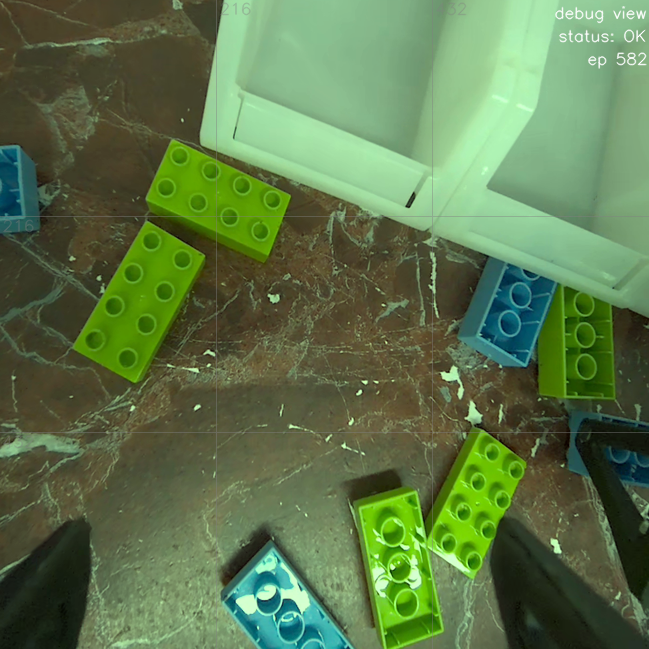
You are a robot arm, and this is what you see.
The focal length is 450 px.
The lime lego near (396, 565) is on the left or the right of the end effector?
right

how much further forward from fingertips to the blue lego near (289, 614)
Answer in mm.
65

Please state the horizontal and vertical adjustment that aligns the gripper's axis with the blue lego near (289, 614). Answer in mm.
right: 2 and down: 136

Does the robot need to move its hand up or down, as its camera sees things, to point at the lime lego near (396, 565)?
down

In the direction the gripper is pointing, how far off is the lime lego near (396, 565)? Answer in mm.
82

